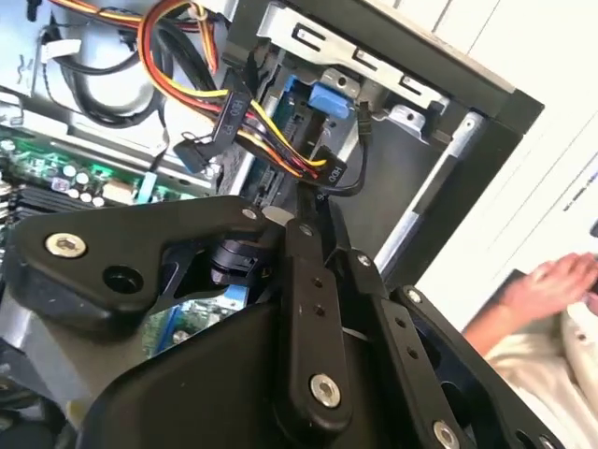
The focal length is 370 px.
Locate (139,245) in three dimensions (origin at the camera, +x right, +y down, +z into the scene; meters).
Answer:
(-0.033, 0.005, 0.078)

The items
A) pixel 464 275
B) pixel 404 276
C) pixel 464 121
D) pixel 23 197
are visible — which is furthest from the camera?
pixel 464 275

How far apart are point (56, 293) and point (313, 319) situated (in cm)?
4.8

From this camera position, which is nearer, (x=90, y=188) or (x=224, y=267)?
(x=224, y=267)

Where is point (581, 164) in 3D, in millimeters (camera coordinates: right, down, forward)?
(314, -66, 405)

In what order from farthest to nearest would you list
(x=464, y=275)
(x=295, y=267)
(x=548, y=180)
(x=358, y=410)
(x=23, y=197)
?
(x=464, y=275) → (x=548, y=180) → (x=23, y=197) → (x=295, y=267) → (x=358, y=410)

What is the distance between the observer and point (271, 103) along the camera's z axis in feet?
0.533

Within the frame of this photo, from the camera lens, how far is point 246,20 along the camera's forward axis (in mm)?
127

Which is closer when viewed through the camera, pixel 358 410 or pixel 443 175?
pixel 358 410

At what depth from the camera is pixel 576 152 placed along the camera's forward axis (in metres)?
0.394

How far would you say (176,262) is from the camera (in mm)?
91

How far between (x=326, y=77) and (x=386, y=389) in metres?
0.118

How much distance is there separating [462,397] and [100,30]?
0.304 m

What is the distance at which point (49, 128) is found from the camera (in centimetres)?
27.6

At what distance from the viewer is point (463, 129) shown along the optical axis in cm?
16.2

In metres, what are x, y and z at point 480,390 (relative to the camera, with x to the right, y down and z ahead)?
(0.044, 0.040, 0.087)

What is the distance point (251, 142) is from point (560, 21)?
0.326 m

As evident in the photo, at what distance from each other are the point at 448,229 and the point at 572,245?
577 millimetres

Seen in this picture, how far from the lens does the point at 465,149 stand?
16.5cm

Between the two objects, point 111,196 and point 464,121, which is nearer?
point 464,121

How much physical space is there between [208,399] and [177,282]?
0.041m

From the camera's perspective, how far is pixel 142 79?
27.8cm

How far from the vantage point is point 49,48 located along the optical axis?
8.94 inches
